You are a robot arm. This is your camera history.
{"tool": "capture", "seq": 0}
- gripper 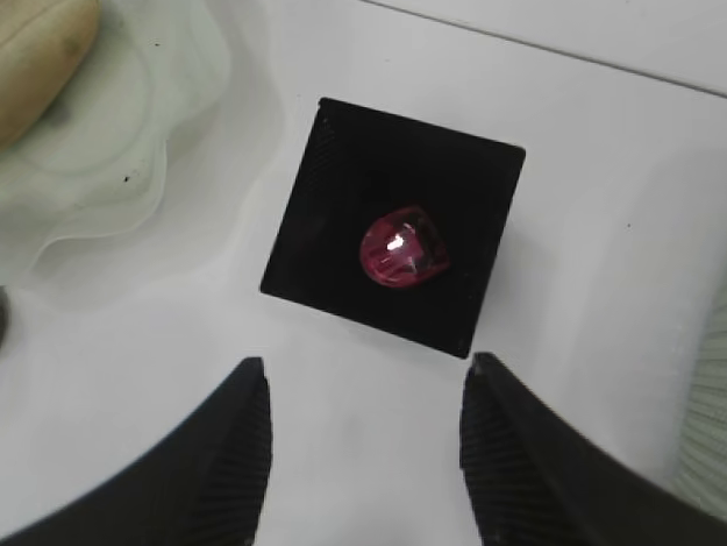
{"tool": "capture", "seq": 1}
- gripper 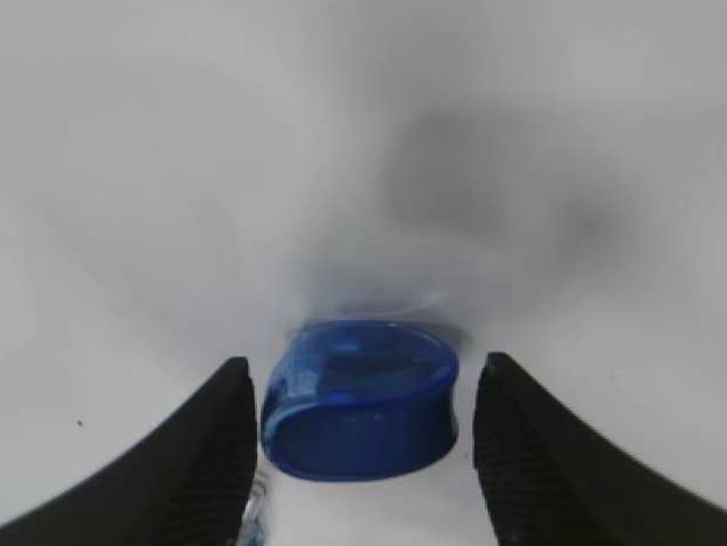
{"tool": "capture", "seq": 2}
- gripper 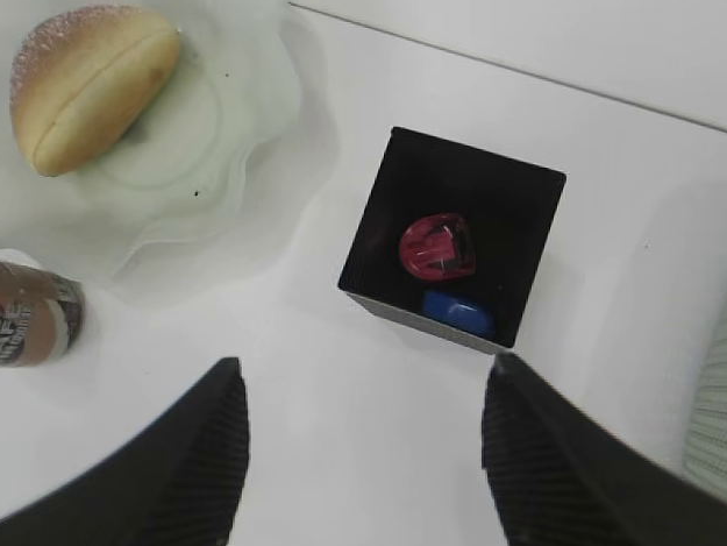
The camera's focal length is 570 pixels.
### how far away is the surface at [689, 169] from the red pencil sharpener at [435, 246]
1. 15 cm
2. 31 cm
1. 15 cm

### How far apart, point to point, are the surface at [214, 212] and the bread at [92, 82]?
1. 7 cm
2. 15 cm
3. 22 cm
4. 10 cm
4. 10 cm

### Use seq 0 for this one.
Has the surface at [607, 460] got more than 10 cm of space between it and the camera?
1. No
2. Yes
1. No

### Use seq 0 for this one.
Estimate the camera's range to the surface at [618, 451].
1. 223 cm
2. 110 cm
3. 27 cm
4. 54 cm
3. 27 cm

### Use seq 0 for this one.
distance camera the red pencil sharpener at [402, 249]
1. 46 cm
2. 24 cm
2. 24 cm

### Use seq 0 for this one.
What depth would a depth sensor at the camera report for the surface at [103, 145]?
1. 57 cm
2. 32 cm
2. 32 cm

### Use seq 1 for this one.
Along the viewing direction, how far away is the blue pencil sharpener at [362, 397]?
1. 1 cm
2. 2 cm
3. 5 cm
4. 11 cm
4. 11 cm

